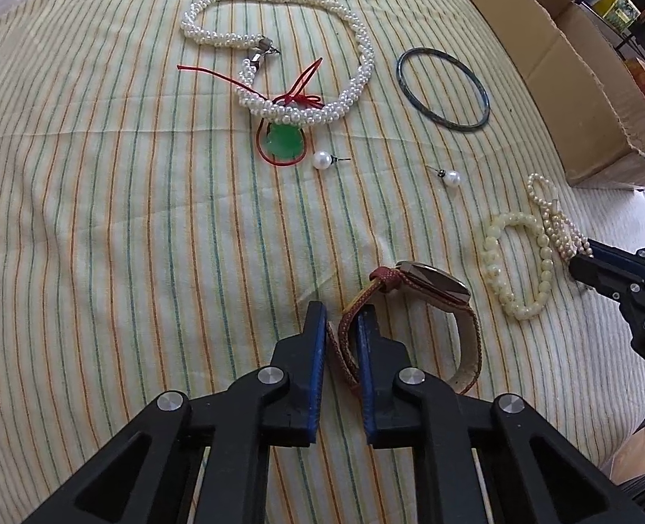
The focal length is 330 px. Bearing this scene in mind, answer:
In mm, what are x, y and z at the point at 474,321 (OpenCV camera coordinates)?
(60, 25, 119)

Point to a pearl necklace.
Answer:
[284, 51]

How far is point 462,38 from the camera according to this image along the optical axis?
19.6cm

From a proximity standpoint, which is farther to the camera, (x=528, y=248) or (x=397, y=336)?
(x=528, y=248)

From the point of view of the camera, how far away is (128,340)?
0.106 m

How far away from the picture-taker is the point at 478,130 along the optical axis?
0.557 feet

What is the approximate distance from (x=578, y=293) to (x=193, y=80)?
258 mm

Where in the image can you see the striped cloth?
(73, 213)

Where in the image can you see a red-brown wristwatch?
(421, 282)

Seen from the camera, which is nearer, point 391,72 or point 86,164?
point 86,164

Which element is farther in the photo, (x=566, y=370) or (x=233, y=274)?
(x=566, y=370)

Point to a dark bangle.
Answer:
[443,88]

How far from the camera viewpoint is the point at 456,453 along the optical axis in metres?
0.053

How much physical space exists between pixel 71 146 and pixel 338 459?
181 millimetres

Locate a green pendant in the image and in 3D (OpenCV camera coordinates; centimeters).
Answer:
[284,141], at (-1.7, -5.4, 13.8)

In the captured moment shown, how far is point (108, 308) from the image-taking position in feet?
0.348

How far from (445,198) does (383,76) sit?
8.1 cm

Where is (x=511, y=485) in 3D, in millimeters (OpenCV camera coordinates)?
(38, 48, 47)

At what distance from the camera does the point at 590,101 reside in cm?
14.2

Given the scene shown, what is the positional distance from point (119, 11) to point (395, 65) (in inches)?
7.59

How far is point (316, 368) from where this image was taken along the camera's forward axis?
0.284 feet

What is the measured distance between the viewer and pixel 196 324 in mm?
114
